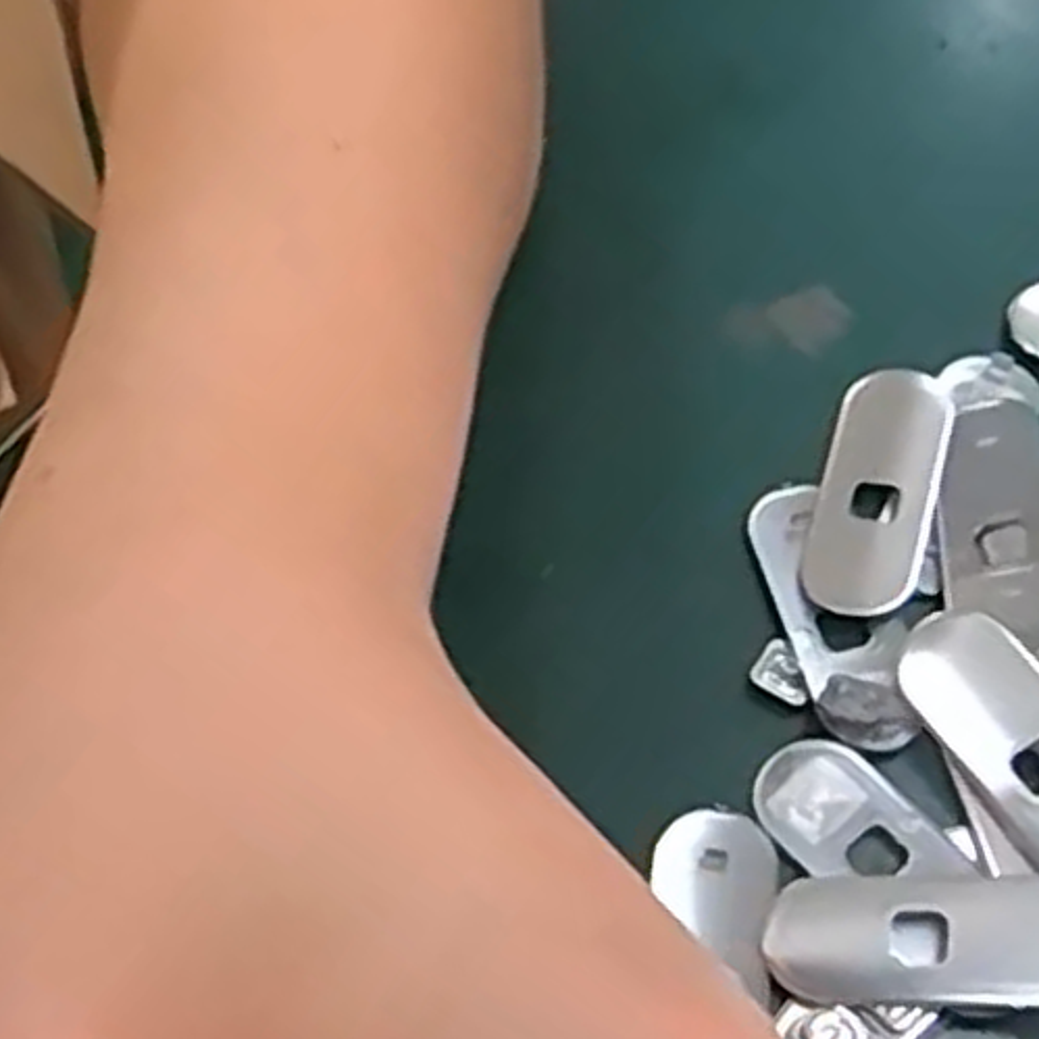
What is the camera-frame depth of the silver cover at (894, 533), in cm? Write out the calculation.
Opposite edges: (909, 370), (848, 617)
Real size across the view: about 4.3 cm
Apparent size = sqrt((909 - 848)^2 + (617 - 370)^2) = 254 px
Focal length: about 1390 px
Distance = focal length * real size / apparent size = 1390 * 4.3 / 254 = 23.5 cm
